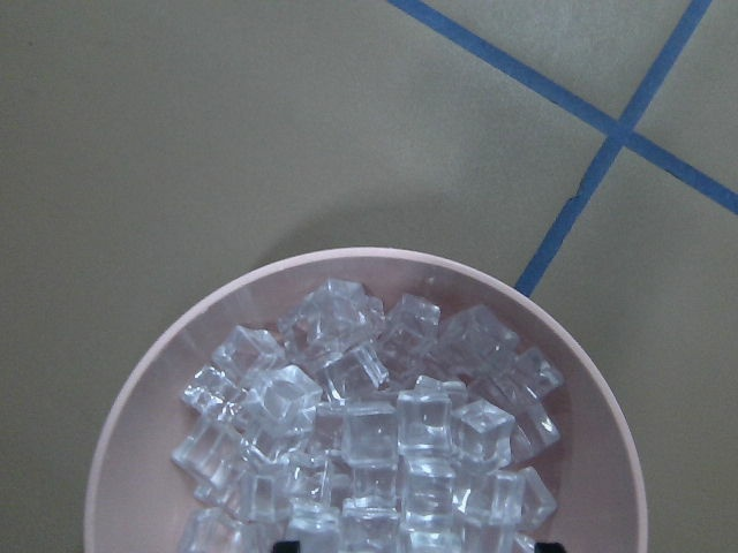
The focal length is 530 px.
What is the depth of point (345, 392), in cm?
23.8
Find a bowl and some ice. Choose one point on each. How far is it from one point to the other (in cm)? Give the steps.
Bowl: at (140, 504), depth ≈ 21.8 cm
Ice: at (423, 409), depth ≈ 22.7 cm
Offset in the image plane ≈ 12.3 cm
Depth offset = 22.7 - 21.8 = 0.9 cm
Straight-line distance = sqrt(offset in the image plane^2 + depth offset^2) = sqrt(12.3^2 + 0.9^2) = 12.3 cm
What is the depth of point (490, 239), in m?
0.294
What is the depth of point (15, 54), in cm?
29.8
